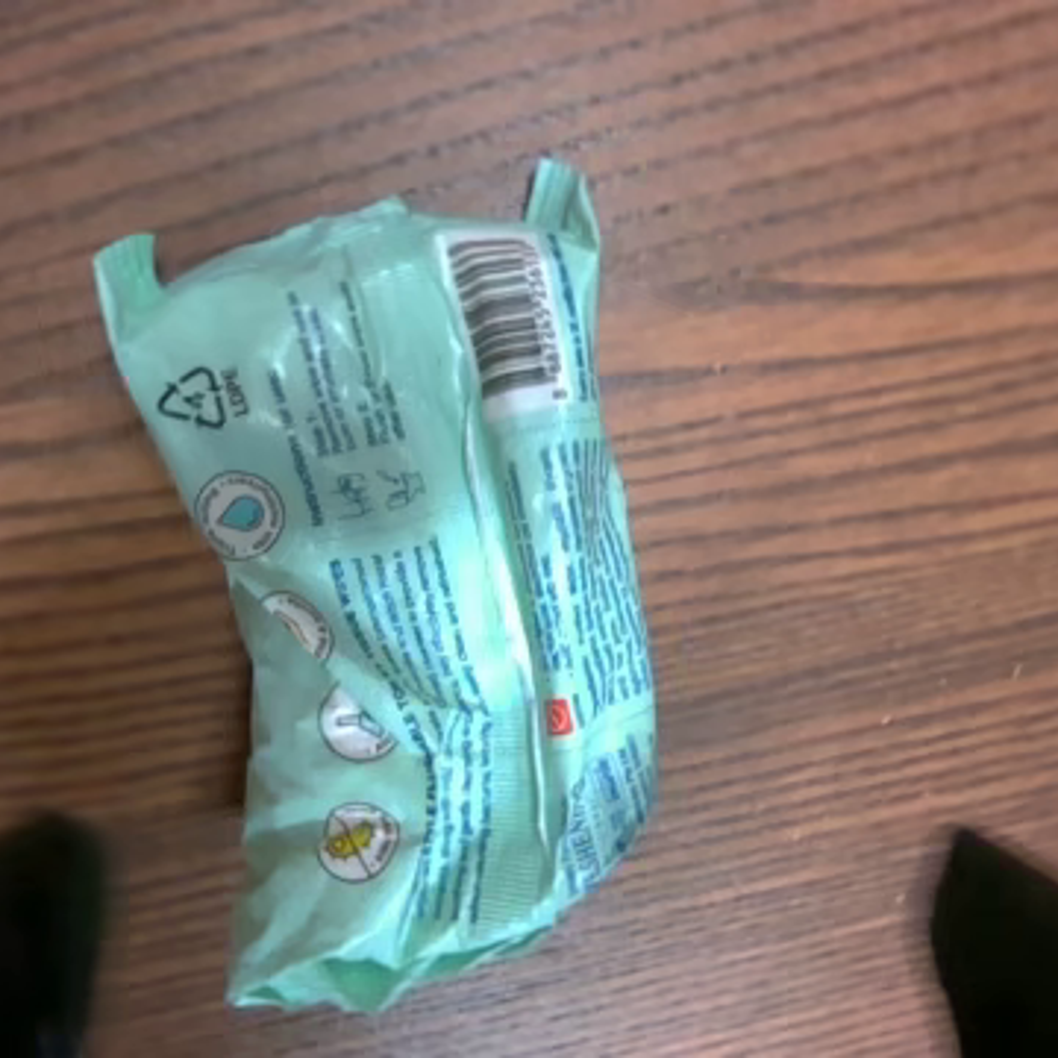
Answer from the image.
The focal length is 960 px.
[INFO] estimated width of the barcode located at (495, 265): 1.3cm
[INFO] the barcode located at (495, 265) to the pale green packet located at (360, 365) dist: 2.5cm
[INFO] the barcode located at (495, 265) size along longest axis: 2.3cm
